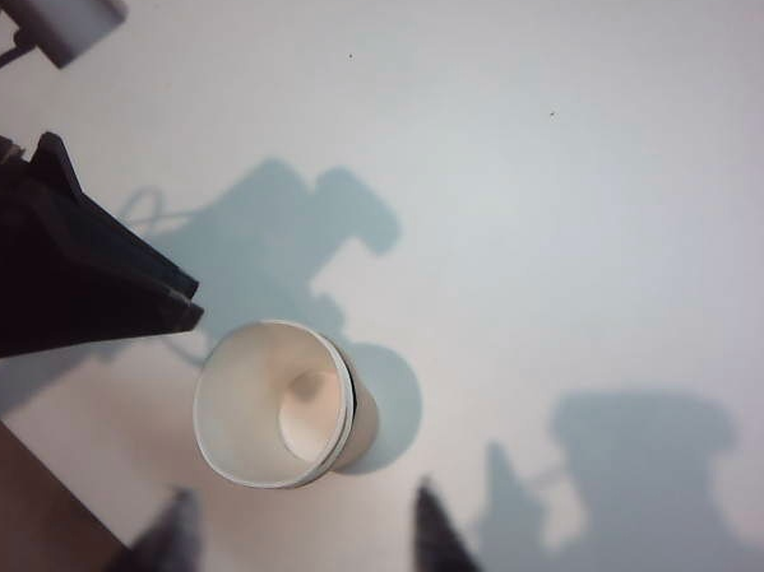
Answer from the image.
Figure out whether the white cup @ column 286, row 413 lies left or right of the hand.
left
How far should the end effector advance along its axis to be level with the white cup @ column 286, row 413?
0.211 meters
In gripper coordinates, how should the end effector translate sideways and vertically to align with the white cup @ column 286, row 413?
left 0.046 meters and down 0.202 meters
